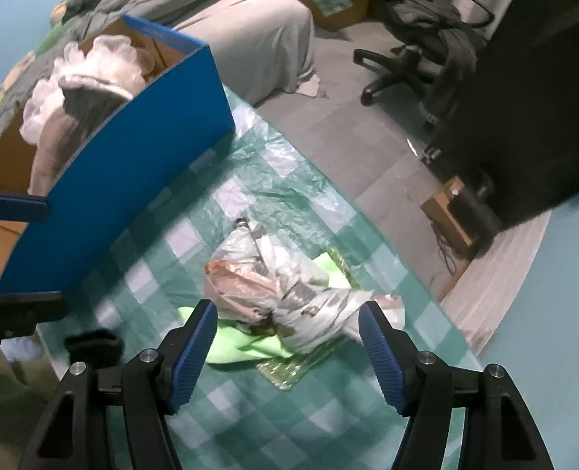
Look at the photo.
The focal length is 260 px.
Input: From the camera's point of view, which is nearer: the point at <296, 240> or the light green cloth @ <239, 342>?
Output: light green cloth @ <239, 342>
Input: How far does the point at <302, 283> lie from the point of view of this shot? (Unit: centimeters) A rough figure will do.
Output: 16
Input: Order the point at <93, 108> and the point at <500, 263> by distance to the camera: which is closest?
Output: point at <93, 108>
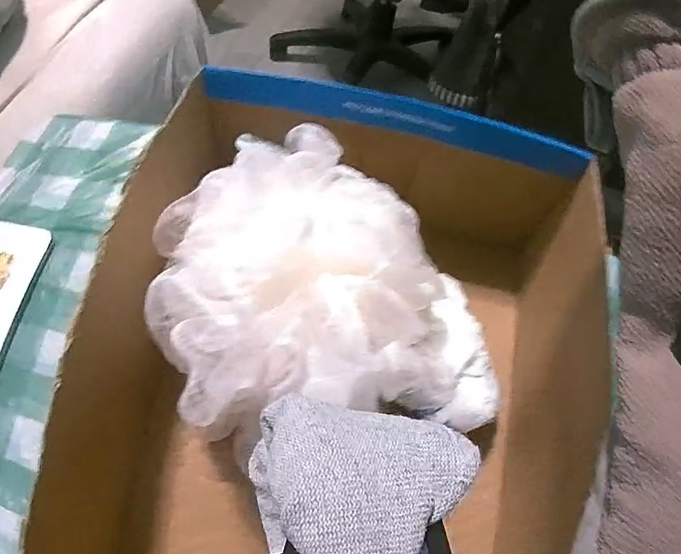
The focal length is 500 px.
Input: From the camera's point of view, which is nearer: the light grey knit sock @ <358, 486> or the open cardboard box @ <106, 364>?
Output: light grey knit sock
Input: How far does the point at <11, 317> lie from the point of view of this shot? (Unit: centimeters) A rough figure will do.
Output: 29
Input: Order the point at <82, 43> and the point at <350, 54> by distance to the camera: which is closest?
Output: point at <82, 43>
